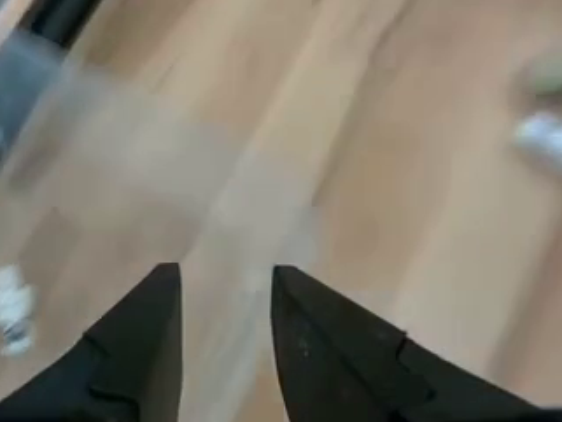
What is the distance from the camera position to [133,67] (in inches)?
10.21

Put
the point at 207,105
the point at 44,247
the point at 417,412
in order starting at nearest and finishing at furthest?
the point at 417,412, the point at 44,247, the point at 207,105

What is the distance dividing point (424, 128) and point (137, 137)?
0.131 metres

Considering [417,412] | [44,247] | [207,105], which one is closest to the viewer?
[417,412]

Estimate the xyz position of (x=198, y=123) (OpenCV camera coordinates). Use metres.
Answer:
(-0.038, -0.040, 0.258)

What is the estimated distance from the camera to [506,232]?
0.877ft

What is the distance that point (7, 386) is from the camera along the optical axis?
0.737 ft

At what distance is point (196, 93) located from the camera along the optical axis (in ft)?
0.856

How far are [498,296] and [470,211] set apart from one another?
1.49 inches

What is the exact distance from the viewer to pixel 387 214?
26.2 cm

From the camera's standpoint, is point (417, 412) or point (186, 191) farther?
point (186, 191)

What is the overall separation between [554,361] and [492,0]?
0.166 meters

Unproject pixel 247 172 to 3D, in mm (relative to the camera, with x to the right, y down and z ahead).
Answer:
(-16, -17, 257)

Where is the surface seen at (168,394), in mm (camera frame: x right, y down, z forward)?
(-16, 26, 80)

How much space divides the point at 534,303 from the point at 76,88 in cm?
22.3

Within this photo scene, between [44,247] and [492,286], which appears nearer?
[44,247]

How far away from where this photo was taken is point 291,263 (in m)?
0.252

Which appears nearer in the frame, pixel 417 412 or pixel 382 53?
pixel 417 412

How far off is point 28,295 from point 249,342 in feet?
0.319

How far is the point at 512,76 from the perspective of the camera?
0.282 metres

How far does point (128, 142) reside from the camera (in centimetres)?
25.2

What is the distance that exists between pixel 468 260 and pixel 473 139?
0.180 feet

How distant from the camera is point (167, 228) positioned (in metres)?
0.247
